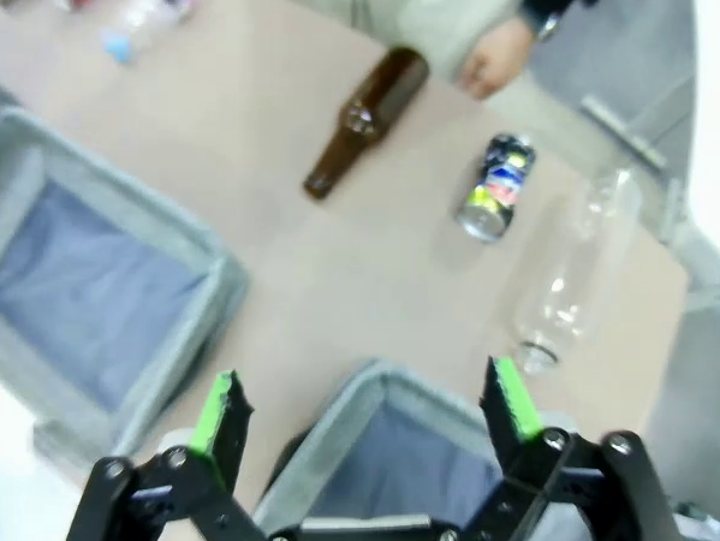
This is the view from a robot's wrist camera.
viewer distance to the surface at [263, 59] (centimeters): 42.8
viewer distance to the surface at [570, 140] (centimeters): 125.8
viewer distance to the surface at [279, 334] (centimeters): 36.2
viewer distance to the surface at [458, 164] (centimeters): 41.6
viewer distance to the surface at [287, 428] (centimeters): 34.3
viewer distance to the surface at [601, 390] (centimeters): 36.5
